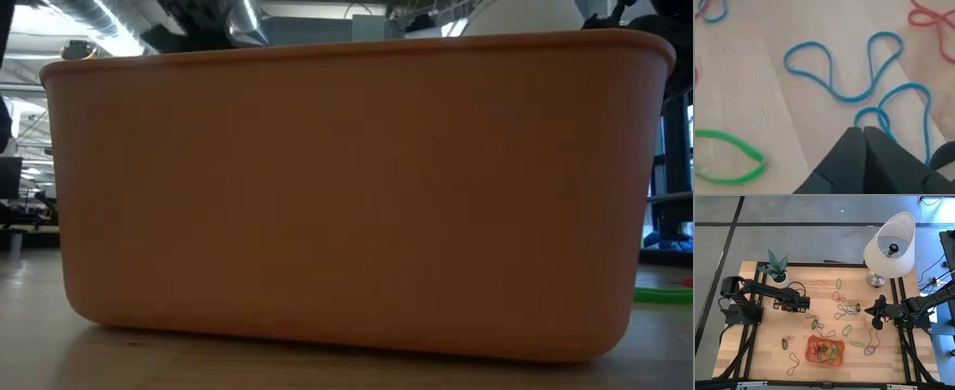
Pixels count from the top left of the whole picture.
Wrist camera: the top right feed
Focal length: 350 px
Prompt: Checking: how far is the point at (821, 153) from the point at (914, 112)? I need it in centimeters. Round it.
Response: 7 cm

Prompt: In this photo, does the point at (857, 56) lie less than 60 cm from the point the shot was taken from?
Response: yes

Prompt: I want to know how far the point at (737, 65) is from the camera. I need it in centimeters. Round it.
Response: 30 cm

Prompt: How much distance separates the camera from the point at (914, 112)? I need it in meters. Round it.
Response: 0.25 m

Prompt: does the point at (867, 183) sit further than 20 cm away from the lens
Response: no

